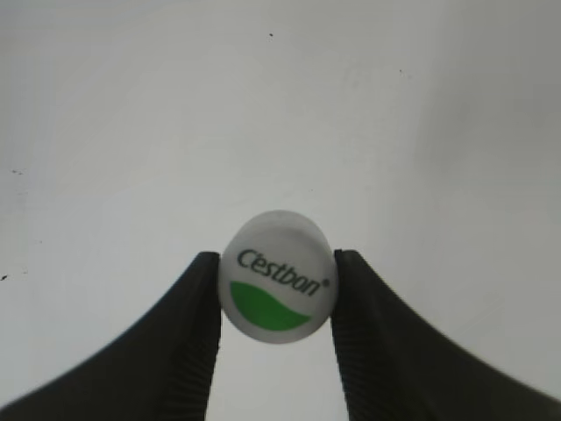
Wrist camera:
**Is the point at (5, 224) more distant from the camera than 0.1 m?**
Yes

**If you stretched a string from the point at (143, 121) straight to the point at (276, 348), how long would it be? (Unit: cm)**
~15.3 cm

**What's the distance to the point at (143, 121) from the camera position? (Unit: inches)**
~9.1 in

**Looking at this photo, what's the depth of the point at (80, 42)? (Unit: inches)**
~8.8 in

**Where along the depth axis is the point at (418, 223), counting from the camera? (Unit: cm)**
~24.6 cm

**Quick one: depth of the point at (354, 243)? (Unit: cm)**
~24.8 cm

